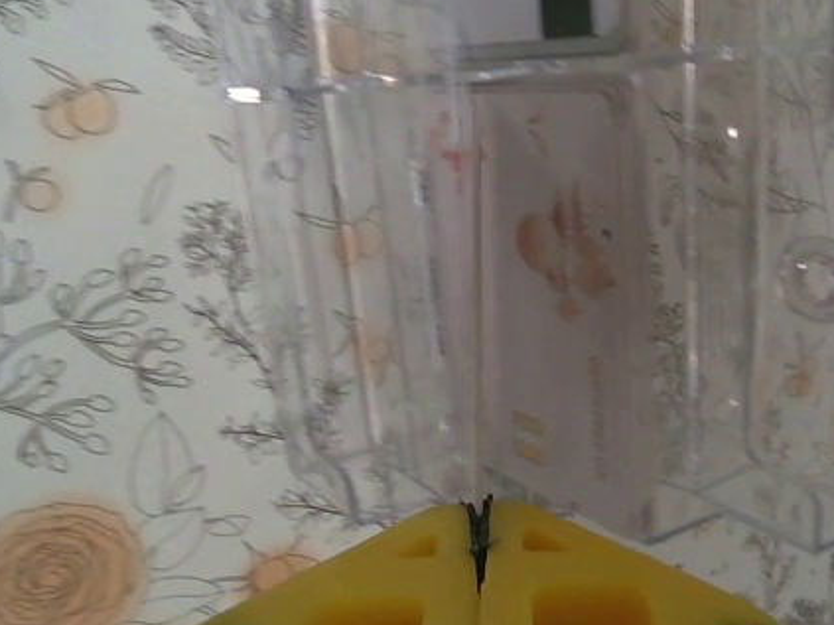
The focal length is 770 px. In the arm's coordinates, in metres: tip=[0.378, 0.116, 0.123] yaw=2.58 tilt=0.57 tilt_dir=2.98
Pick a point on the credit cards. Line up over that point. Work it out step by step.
Credit cards: pixel (564, 302)
Spot straight below the gripper: (238, 317)
Gap right in the image ≈ 0.045 m
Gap up in the image ≈ 0.013 m
Image right, in the arm's axes = (cos(yaw), sin(yaw)) = (cos(2.58), sin(2.58)) = (-0.846, 0.533)
Image up, in the arm's axes = (-sin(yaw), cos(yaw)) = (-0.533, -0.846)
Move = gap right × image right + gap up × image up = 0.045 × (-0.846, 0.533) + 0.013 × (-0.533, -0.846) = (-0.045, 0.013) m
Target = tip + move = (0.378, 0.116) + (-0.045, 0.013) = (0.333, 0.129) m
Distance to move = √((-0.045)² + 0.013²) = 0.047 m
Lined up before the move (within 0.02 m)? 0.047 ≥ 0.02, so no
